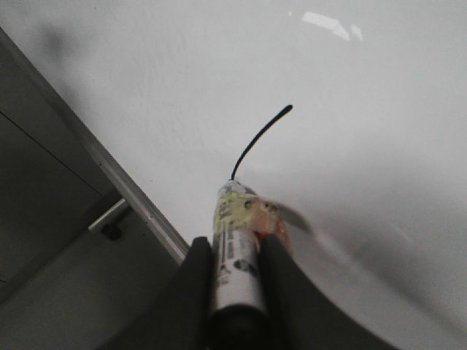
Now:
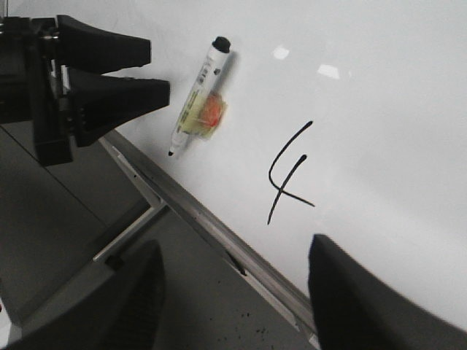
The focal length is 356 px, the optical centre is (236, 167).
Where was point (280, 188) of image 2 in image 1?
hidden
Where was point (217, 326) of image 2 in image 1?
hidden
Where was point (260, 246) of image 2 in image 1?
hidden
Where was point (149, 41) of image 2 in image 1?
moved
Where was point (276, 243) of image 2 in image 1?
hidden
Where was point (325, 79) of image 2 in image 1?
[316, 32]
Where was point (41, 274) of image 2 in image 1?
[33, 244]
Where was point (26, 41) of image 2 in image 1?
out of view
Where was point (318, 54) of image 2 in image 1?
out of view
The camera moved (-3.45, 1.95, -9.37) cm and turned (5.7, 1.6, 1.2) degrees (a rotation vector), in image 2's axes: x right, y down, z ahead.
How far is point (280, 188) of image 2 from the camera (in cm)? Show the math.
Match in image 1: hidden, so can't triangulate
Depth ≈ 29.2 cm
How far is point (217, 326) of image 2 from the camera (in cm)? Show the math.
Match in image 1: hidden, so can't triangulate
Depth ≈ 116.5 cm
